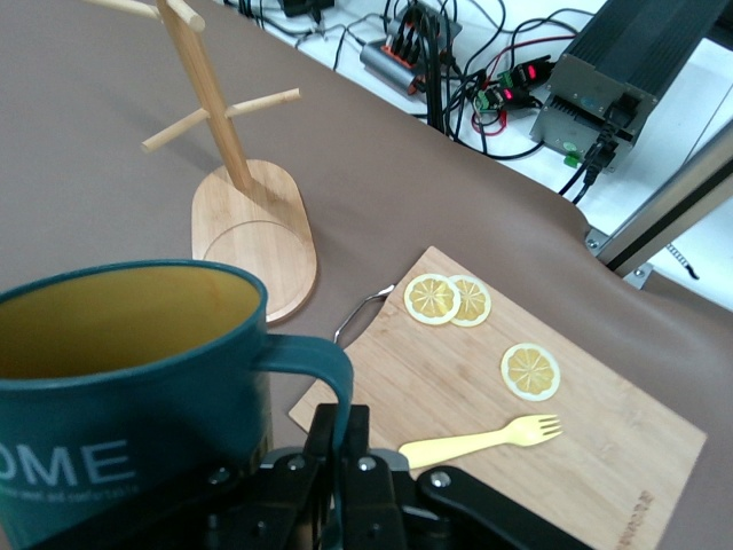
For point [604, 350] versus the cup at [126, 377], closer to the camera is the cup at [126, 377].
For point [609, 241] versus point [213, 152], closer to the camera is point [609, 241].
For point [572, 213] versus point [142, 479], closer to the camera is point [142, 479].
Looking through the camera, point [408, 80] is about 0.612 m away.
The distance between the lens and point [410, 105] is 0.622 m.
